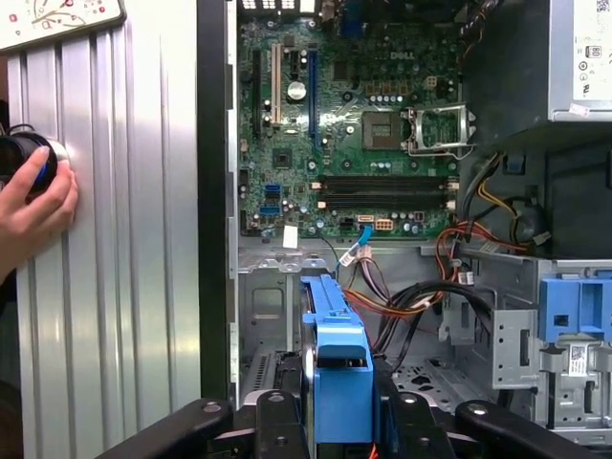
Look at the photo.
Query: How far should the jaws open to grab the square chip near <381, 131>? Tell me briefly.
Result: Close to 4.3 cm.
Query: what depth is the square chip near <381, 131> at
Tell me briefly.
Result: 42.8 cm.
